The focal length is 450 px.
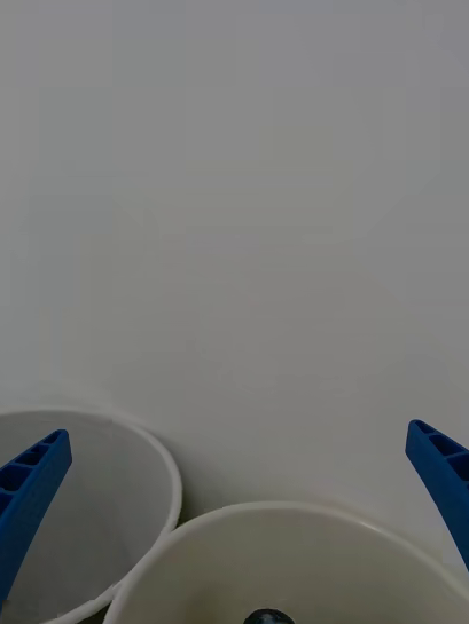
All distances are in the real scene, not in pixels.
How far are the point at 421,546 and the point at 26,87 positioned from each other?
434mm

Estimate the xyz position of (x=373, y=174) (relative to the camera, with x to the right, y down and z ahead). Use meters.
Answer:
(0.076, -0.076, 0.244)

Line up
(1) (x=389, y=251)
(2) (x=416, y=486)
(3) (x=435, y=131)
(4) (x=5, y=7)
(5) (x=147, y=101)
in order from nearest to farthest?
(3) (x=435, y=131), (1) (x=389, y=251), (2) (x=416, y=486), (5) (x=147, y=101), (4) (x=5, y=7)

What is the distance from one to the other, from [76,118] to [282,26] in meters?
0.168

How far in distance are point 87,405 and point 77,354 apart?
1.88 inches

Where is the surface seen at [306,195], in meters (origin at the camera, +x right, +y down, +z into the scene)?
(0.043, -0.069, 0.264)

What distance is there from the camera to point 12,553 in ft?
0.328

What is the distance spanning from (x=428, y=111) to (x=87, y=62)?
236mm

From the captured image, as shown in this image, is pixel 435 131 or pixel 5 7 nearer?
pixel 435 131

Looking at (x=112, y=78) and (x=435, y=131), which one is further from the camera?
(x=112, y=78)

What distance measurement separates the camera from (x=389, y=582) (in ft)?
0.906

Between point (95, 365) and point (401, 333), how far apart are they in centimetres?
24.6

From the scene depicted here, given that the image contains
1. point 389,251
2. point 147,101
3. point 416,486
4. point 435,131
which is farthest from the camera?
point 147,101

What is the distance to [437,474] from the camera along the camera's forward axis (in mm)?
117

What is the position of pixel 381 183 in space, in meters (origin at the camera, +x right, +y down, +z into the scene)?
(0.080, -0.070, 0.244)

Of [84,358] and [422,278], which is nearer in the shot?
[422,278]

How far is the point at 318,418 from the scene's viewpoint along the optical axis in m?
0.294

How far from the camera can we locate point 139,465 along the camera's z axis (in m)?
0.358

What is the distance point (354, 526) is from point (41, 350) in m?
0.293

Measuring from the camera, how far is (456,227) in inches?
9.10

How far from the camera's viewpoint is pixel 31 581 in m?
0.355

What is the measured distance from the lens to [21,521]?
0.106 m

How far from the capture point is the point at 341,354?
10.88 inches
